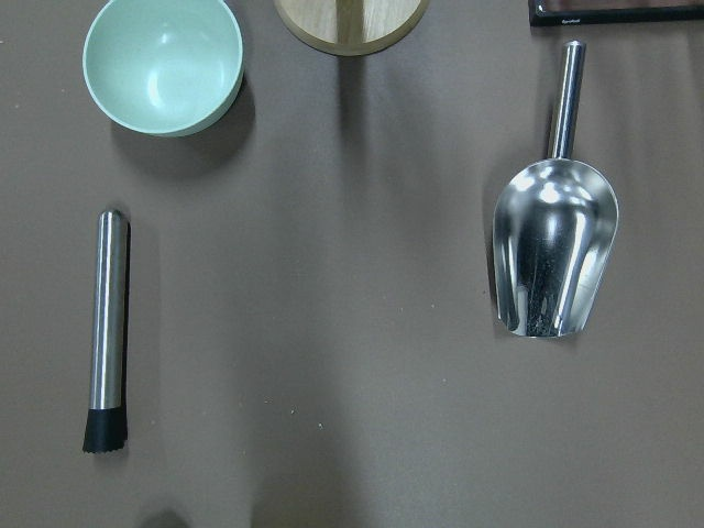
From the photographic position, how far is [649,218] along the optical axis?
17.33 inches

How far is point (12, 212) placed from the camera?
0.47m

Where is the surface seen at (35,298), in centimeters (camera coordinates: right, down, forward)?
(-28.9, 3.3, 46.2)

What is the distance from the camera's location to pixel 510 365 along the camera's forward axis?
435 millimetres

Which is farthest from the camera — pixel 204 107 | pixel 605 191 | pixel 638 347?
pixel 204 107

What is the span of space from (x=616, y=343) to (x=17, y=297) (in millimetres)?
532

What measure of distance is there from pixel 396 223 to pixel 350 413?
0.556 feet

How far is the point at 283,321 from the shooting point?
44.8 centimetres

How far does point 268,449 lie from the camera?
439mm

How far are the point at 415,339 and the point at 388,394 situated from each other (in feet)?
0.17

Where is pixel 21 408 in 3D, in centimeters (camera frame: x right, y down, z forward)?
(-29.6, 13.1, 45.2)

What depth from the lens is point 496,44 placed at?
1.516 ft

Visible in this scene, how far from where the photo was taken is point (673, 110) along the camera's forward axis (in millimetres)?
447

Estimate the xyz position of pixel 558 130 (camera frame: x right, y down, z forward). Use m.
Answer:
(0.163, -0.105, 0.405)

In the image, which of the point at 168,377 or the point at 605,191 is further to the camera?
the point at 168,377

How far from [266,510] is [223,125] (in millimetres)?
343

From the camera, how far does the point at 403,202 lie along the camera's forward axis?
17.83 inches

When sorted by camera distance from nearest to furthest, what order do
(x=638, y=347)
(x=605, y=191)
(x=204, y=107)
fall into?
1. (x=605, y=191)
2. (x=638, y=347)
3. (x=204, y=107)

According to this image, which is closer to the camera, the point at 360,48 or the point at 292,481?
the point at 292,481

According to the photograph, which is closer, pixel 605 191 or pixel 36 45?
pixel 605 191

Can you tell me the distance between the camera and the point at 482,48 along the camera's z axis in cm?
46.2

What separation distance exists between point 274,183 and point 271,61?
116 millimetres

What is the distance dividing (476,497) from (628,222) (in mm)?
269
